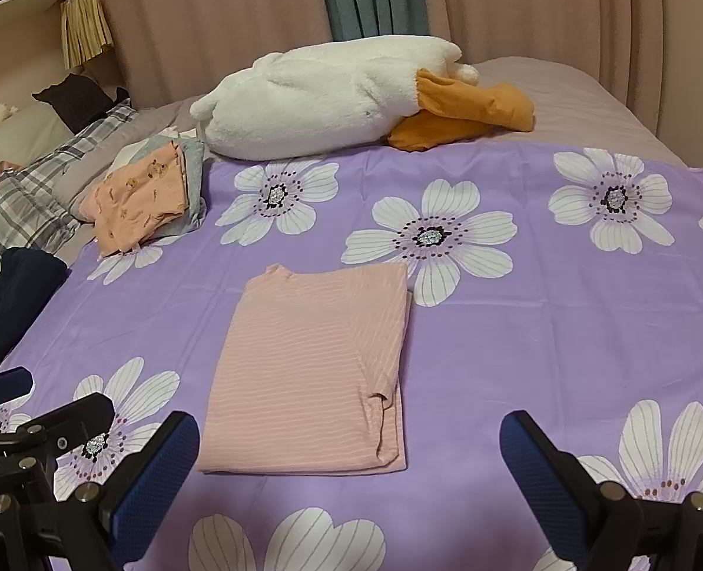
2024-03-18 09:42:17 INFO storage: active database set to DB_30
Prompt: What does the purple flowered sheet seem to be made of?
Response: Woven fabric

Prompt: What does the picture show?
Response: A folded pink striped garment lies on a bed with a purple floral cover, with a white and orange plush toy and other clothes behind it and dark gripper jaws in the foreground.

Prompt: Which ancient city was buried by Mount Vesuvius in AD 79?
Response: Pompeii was buried by the eruption of Mount Vesuvius in AD 79.

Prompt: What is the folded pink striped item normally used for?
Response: Wearing as clothing

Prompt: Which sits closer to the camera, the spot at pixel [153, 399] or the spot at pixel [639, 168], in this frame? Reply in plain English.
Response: The spot at pixel [153, 399], by the look of it.

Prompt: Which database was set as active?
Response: The active database was set to DB_30.

